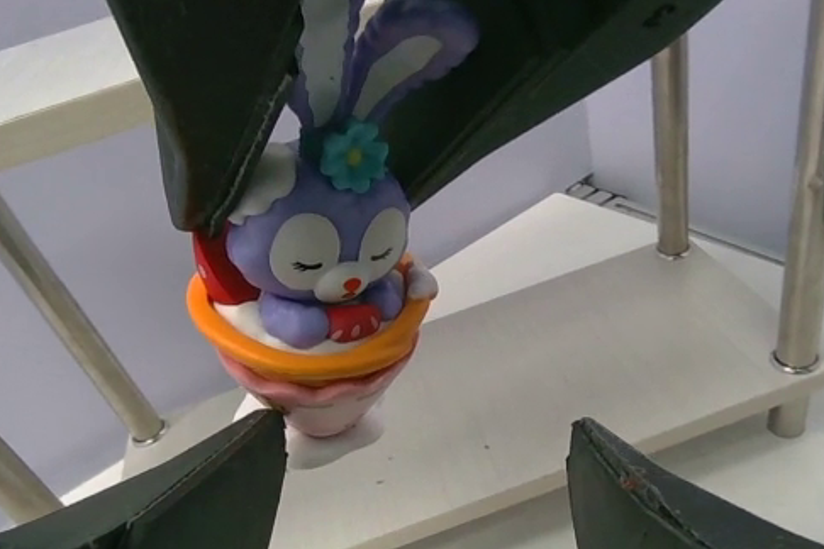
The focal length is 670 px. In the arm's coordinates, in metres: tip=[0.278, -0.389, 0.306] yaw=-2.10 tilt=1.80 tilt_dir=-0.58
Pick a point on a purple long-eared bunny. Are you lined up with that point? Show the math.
Purple long-eared bunny: pixel (319, 234)
Spot straight below the gripper: (423, 429)
Gap right in the picture ~ -0.006 m
Gap up in the picture ~ -0.004 m
Picture right, in the arm's axes = (cos(yaw), sin(yaw)) = (cos(-2.10), sin(-2.10)) = (-0.505, -0.863)
Picture up, in the arm's axes = (-sin(yaw), cos(yaw)) = (0.863, -0.505)
Move = gap right * picture right + gap up * picture up = -0.006 * (-0.505, -0.863) + (-0.004) * (0.863, -0.505) = (0.000, 0.007) m
Goal = tip + move = (0.278, -0.389) + (0.000, 0.007) = (0.278, -0.382) m
Length of the move = sqrt(0.000**2 + 0.007**2) = 0.007 m
Lined up (within 0.02 m)? 0.007 < 0.02, so yes
